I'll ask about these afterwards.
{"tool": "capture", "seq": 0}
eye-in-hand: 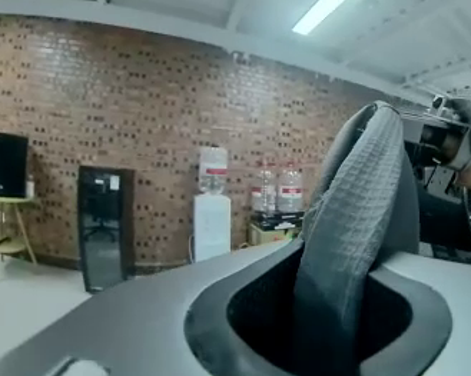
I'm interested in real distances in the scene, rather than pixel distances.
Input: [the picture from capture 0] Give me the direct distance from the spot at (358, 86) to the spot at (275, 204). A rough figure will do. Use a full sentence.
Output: The spot at (275, 204) lies at a distance from the spot at (358, 86) of about 7 ft.
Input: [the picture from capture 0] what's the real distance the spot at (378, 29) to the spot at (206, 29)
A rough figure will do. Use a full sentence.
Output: From the spot at (378, 29) to the spot at (206, 29) it is 7 ft.
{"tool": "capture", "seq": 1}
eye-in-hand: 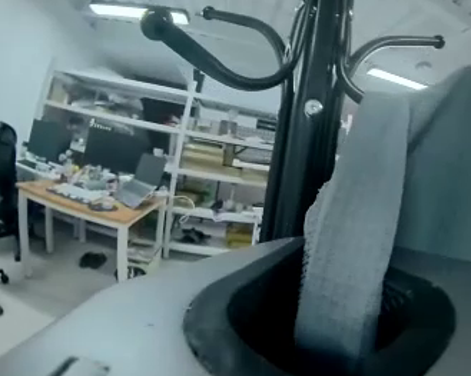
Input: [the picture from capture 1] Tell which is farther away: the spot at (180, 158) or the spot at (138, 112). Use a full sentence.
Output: Of the spot at (180, 158) and the spot at (138, 112), the one sitting further away is the spot at (138, 112).
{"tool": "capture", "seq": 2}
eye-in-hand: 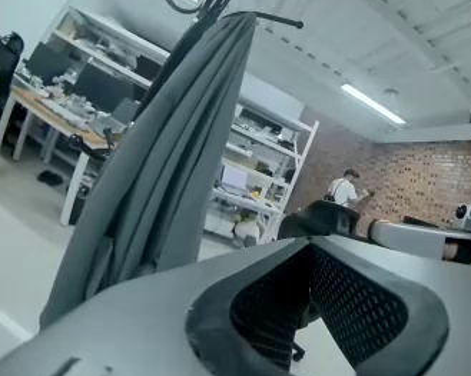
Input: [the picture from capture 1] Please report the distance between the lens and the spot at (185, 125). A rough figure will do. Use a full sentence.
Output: Relative to the camera, the spot at (185, 125) sits at a depth of 7 ft.
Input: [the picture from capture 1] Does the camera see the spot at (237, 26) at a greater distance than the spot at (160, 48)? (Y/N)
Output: N
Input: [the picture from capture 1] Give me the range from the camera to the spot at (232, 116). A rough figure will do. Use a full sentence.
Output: Measured from the camera, the spot at (232, 116) is 8 ft away.
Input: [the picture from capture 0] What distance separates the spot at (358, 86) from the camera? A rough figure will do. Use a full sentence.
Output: The spot at (358, 86) has a depth from the camera of 9 ft.
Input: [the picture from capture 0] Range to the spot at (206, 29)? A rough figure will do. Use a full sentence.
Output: The z-distance from the camera to the spot at (206, 29) is 7 ft.
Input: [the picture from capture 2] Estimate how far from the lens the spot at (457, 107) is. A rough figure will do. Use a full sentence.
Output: Looking through the camera, the spot at (457, 107) is about 6 ft away.
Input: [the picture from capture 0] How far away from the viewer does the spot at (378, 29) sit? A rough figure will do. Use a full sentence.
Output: In camera coordinates, the spot at (378, 29) has a depth of 6 ft.
